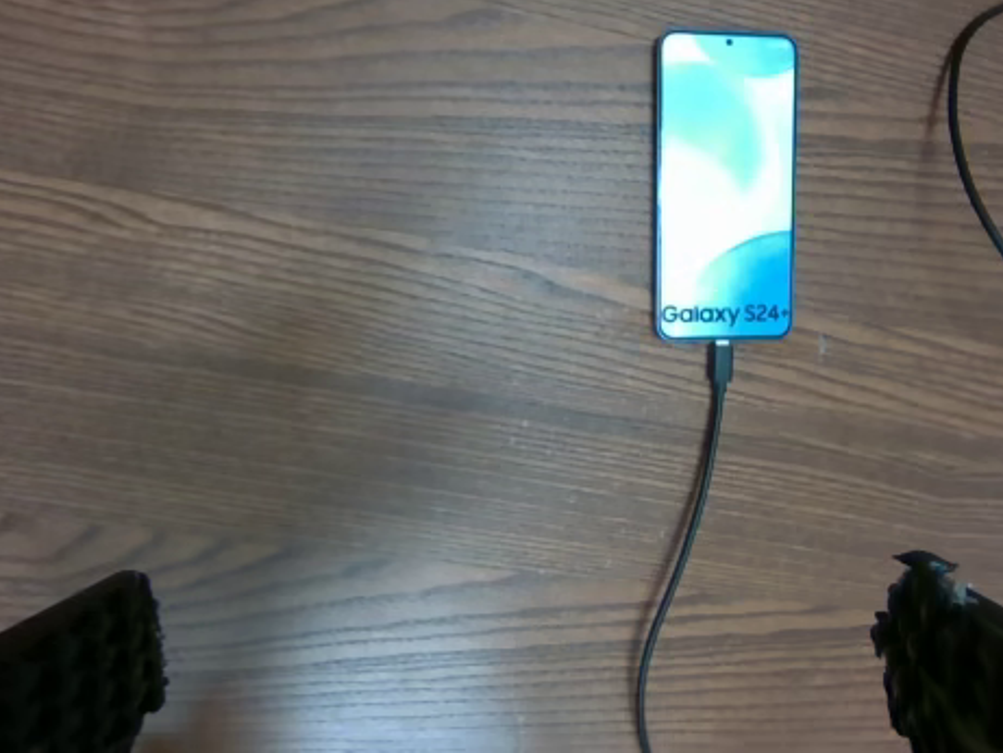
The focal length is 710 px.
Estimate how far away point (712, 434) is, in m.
0.382
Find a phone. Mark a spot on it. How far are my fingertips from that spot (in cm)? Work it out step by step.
Where the fingertips would meet: at (494, 613), depth ≈ 9.5 cm
Phone: at (725, 70), depth ≈ 36.0 cm
Ahead = object depth - fingertip depth = 36.0 - 9.5 = 26.5 cm
Right of the fingertips ≈ 11.6 cm
Down from the fingertips ≈ -18.3 cm
Distance = √(ahead² + right² + down²) = √(26.5² + 11.6² + (-18.3)²) = 34.2 cm
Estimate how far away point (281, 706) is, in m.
0.366
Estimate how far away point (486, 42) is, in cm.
35.1
